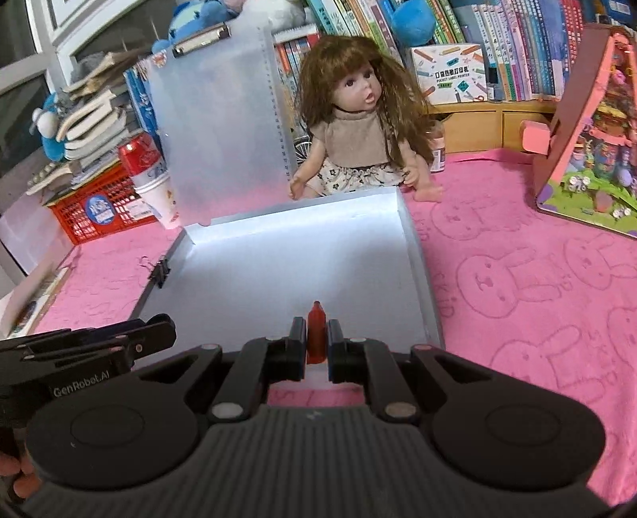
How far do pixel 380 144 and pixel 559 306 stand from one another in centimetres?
28.5

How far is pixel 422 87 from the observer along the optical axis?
1.224 feet

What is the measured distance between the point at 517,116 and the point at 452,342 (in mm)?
389

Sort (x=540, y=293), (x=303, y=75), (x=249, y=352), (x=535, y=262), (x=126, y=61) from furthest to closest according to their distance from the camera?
(x=126, y=61)
(x=303, y=75)
(x=535, y=262)
(x=540, y=293)
(x=249, y=352)

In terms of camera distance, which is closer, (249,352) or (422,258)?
(249,352)

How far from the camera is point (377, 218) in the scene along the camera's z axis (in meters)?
0.343

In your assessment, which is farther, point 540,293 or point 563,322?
point 540,293

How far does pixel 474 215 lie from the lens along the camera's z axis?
1.029 ft

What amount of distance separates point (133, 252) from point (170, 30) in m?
0.416

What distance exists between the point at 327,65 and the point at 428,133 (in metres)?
0.162

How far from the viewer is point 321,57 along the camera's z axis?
29.3 centimetres

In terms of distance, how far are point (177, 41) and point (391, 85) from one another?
1.224ft

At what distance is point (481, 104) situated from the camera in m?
0.364

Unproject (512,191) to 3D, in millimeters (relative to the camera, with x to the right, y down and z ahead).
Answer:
(266, -85, 329)

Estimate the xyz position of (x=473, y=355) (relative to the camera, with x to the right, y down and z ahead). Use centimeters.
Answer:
(12.1, 7.8, 19.4)

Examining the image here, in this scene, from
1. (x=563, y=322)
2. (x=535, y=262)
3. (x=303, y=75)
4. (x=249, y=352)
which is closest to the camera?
(x=249, y=352)

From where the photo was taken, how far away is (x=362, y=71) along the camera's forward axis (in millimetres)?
301

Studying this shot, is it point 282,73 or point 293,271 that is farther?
point 282,73

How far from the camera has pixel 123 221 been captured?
0.546 metres

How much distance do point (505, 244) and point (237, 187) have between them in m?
0.370

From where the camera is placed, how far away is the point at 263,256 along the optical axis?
34.2cm

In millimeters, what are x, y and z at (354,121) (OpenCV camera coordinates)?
(49, -169, 351)

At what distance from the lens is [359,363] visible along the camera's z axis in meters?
0.089
